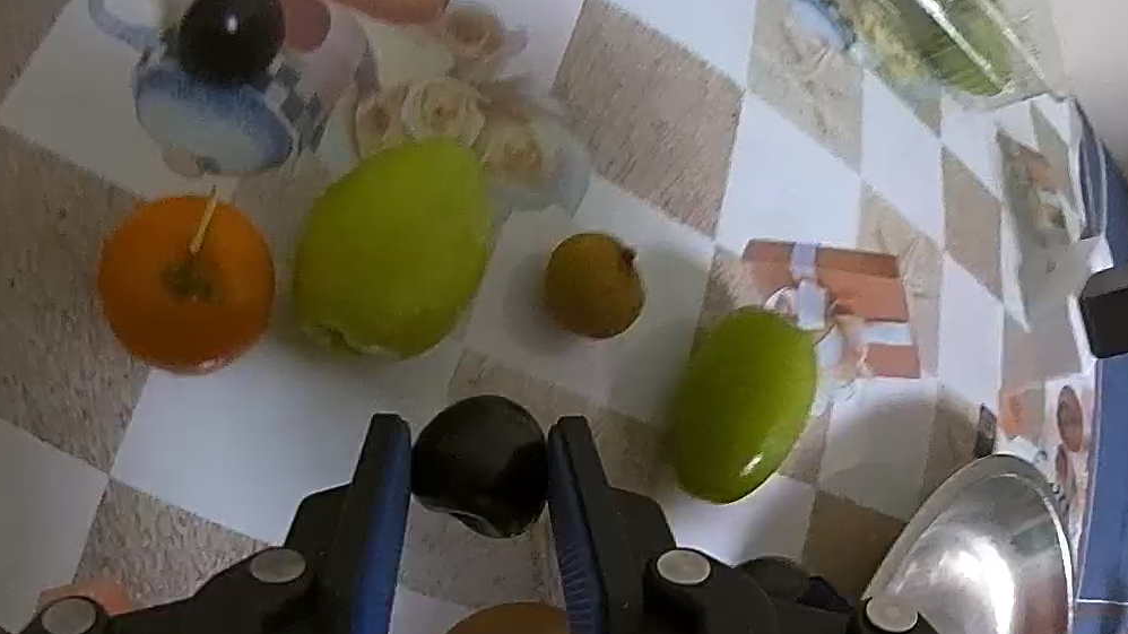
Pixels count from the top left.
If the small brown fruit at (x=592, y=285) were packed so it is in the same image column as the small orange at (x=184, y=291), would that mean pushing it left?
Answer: yes
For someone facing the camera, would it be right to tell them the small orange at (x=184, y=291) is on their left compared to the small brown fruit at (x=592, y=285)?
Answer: no
